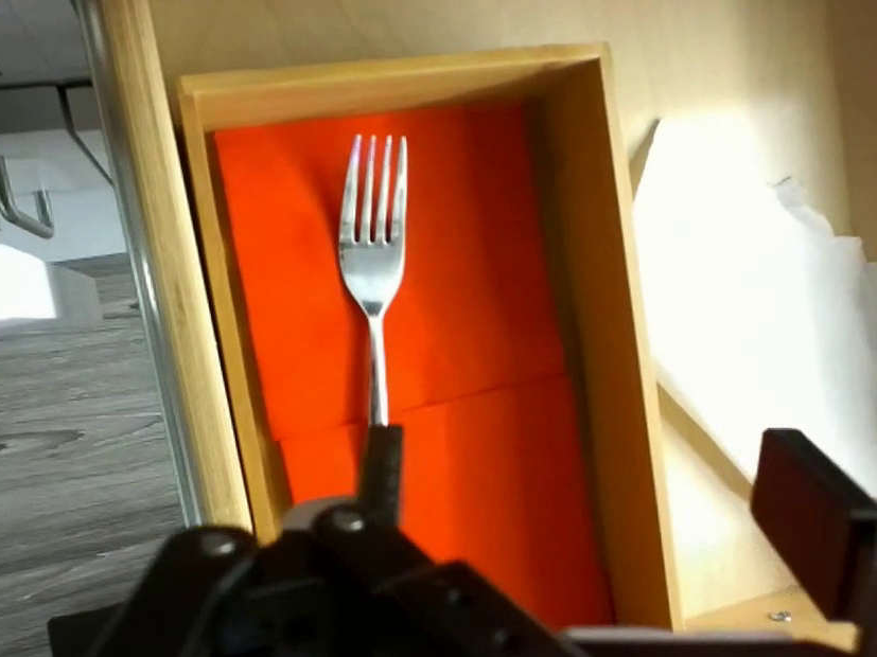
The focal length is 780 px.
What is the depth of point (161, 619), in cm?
9.6
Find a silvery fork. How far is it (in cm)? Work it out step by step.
Location: (372, 245)
Endpoints: (342, 279), (400, 280)
Apparent size = sqrt((400 - 342)**2 + (280 - 279)**2) = 58 px
Physical size ~ 2.3 cm
Distance = focal length * physical size / apparent size = 780 * 2.3 / 58 = 30.9 cm
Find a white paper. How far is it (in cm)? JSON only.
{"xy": [801, 345], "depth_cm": 38.2}
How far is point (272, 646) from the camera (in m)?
0.115
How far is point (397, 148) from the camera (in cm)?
31.7
